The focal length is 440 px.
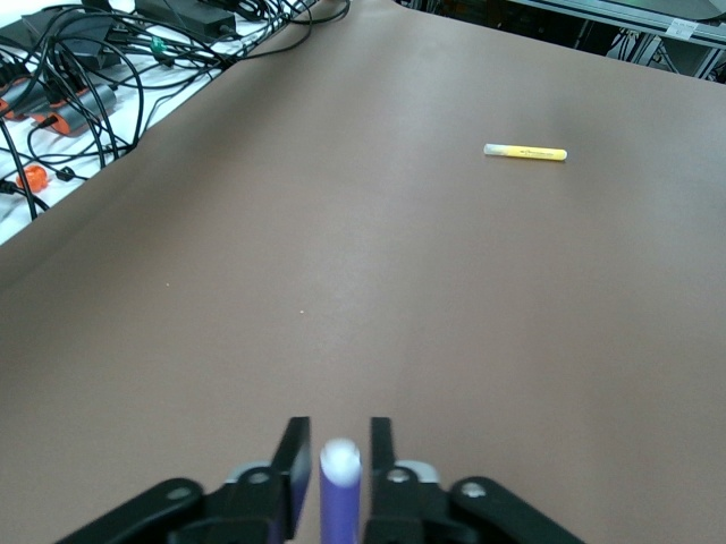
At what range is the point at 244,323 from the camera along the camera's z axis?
40.7cm

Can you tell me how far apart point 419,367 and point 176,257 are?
0.884ft

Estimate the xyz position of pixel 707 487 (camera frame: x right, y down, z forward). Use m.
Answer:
(0.275, 0.170, 0.353)

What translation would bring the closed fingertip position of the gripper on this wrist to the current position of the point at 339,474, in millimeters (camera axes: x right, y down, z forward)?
(2, 0, -27)

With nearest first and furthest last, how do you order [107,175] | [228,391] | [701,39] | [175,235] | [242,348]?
[228,391]
[242,348]
[175,235]
[107,175]
[701,39]

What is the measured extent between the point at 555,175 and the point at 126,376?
611mm

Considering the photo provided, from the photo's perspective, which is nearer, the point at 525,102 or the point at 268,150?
the point at 268,150

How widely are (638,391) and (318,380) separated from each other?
11.75 inches

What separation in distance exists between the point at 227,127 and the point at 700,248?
26.34 inches

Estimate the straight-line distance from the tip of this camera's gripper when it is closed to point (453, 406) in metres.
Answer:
0.232

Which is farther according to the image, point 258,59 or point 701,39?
point 701,39

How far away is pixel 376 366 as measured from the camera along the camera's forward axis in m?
0.393

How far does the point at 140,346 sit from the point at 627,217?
618mm

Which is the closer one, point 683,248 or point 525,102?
point 683,248

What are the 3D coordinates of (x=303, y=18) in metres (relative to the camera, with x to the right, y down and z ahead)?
(-0.141, -0.576, 0.973)

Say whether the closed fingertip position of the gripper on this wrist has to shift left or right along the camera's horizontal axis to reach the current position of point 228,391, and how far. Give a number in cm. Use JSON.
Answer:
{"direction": "left", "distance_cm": 10.3}

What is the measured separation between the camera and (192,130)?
618 millimetres

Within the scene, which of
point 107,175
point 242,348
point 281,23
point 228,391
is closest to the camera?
point 228,391

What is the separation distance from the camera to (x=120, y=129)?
591mm

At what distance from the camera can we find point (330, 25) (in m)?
0.979

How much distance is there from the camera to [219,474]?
1.036 feet

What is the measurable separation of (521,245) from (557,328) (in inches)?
4.87

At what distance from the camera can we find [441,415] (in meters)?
0.368

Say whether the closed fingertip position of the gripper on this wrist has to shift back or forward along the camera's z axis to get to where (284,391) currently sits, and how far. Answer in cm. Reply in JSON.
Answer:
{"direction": "forward", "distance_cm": 20.1}

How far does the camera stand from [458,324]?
43.7 cm

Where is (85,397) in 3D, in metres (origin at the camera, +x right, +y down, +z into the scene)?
(-0.220, 0.094, 0.341)

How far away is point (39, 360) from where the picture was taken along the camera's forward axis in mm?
357
